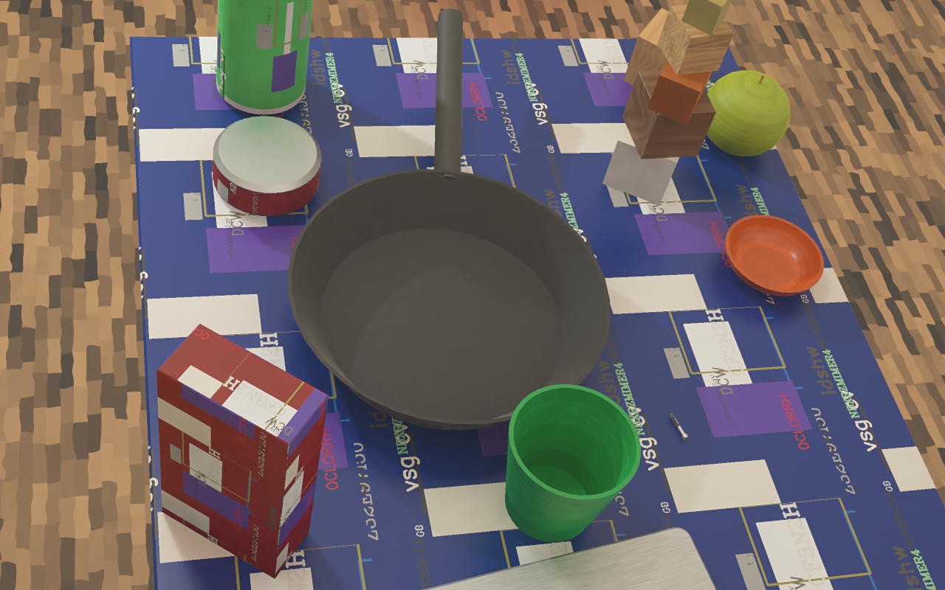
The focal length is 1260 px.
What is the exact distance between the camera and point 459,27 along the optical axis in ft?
3.528

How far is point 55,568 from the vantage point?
63.99 inches

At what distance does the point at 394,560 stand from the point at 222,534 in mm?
114

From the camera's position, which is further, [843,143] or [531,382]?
[843,143]

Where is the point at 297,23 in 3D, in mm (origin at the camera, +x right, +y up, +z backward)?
(-139, 215, -1001)

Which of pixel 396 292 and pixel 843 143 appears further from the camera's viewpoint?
pixel 843 143

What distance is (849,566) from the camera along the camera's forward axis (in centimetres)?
88.7

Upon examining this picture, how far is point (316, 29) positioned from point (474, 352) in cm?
155.5

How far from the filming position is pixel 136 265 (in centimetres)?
195.4

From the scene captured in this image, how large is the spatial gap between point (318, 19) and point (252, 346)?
1.582 metres

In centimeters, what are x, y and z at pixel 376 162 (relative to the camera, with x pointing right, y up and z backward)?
(-8.0, 11.1, -105.7)

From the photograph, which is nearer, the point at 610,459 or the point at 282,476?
the point at 282,476

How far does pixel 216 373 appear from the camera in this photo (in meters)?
0.705

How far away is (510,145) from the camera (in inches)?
43.19

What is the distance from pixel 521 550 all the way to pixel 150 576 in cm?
93.1

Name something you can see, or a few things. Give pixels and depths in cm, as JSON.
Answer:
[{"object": "bowl", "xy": [773, 255], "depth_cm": 106.2}, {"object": "cup", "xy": [567, 459], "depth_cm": 88.5}]

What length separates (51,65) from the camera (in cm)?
219.5

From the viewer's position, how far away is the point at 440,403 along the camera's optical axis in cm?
91.0
